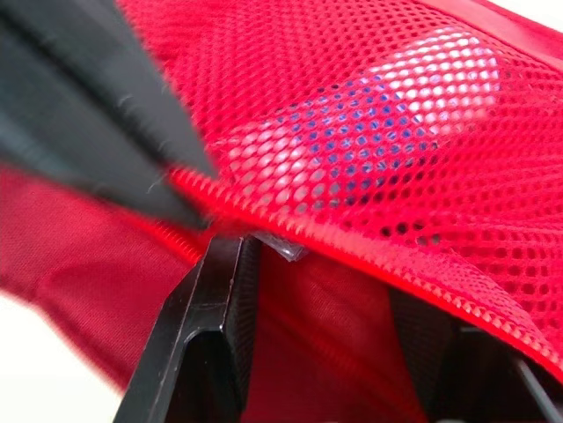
### Depth reading at pixel (89, 260) (inches)?
~3.8 inches

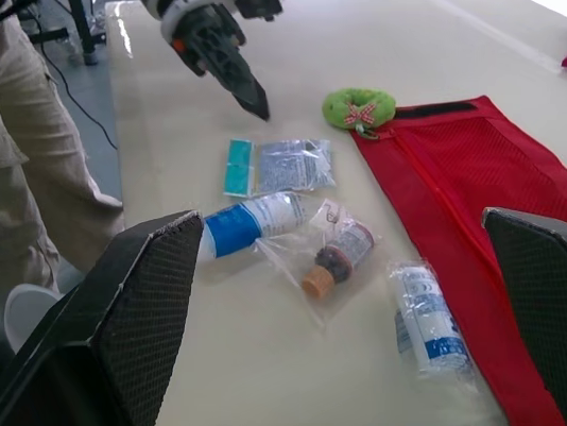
### Depth reading at pixel (165, 265) (inches)?
~3.1 inches

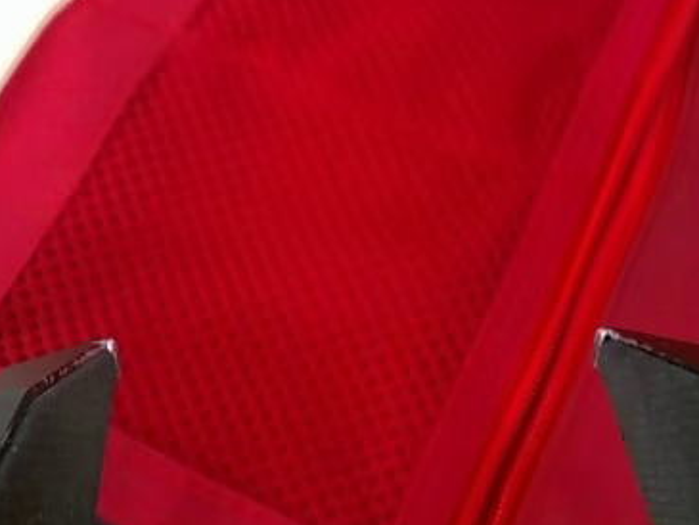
### Depth reading at pixel (316, 10) (inches)?
~7.9 inches

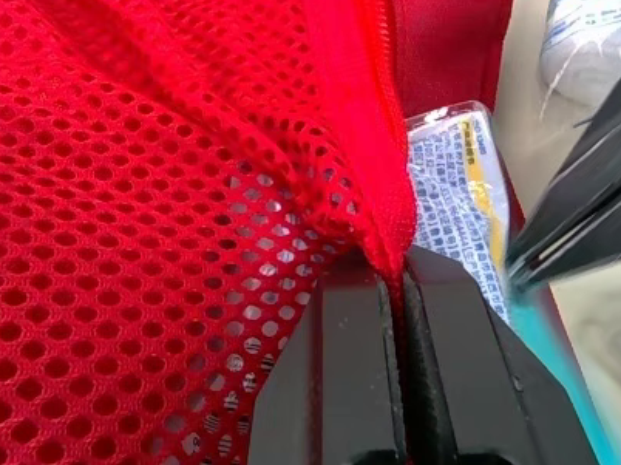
### Depth reading at pixel (482, 393) (inches)?
~2.4 inches

